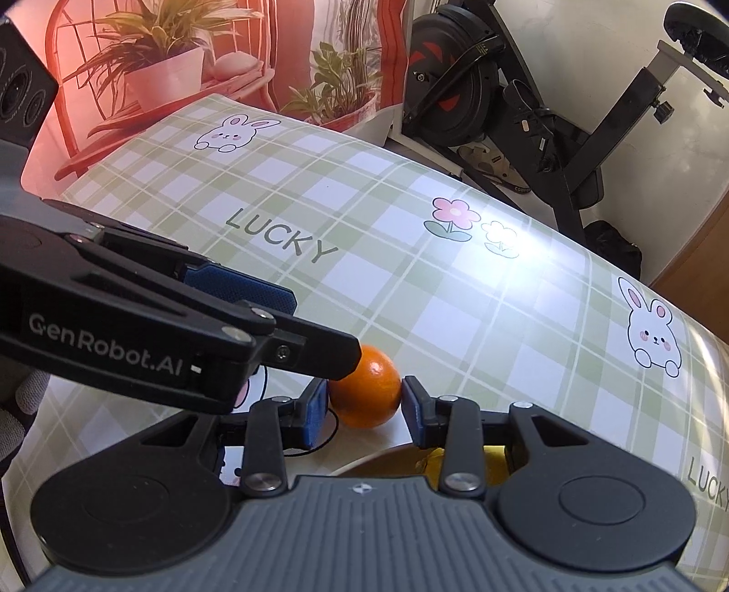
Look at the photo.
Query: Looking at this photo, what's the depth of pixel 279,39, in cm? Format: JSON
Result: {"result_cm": 47.6}
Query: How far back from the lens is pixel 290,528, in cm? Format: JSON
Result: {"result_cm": 4.4}
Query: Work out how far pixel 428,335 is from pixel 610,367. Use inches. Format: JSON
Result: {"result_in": 5.2}
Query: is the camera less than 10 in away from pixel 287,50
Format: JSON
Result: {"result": false}
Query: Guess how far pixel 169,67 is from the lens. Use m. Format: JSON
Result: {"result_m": 0.380}
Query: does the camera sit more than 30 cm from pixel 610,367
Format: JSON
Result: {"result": false}
